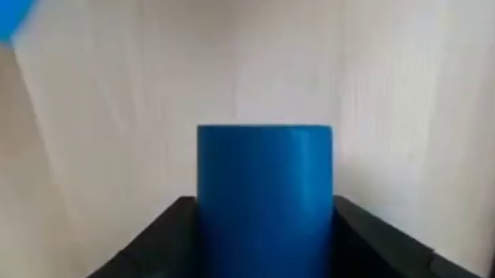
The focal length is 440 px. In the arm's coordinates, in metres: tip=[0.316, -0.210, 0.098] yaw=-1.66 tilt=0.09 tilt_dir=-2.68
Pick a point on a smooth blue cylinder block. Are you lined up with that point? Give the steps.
Smooth blue cylinder block: pixel (265, 194)
Spot straight below the gripper: (258, 221)
Gap right in the picture ≈ -0.003 m
Gap up in the picture ≈ 0.019 m
Picture right, in the arm's axes = (cos(yaw), sin(yaw)) = (cos(-1.66), sin(-1.66)) = (-0.089, -0.996)
Picture up, in the arm's axes = (-sin(yaw), cos(yaw)) = (0.996, -0.089)
Move = gap right · picture right + gap up · picture up = -0.003 · (-0.089, -0.996) + 0.019 · (0.996, -0.089) = (0.019, 0.001) m
Target = tip + move = (0.316, -0.210) + (0.019, 0.001) = (0.335, -0.209) m
Distance to move = √(0.019² + 0.001²) = 0.019 m
Lined up (within 0.02 m)? 0.019 < 0.02, so yes
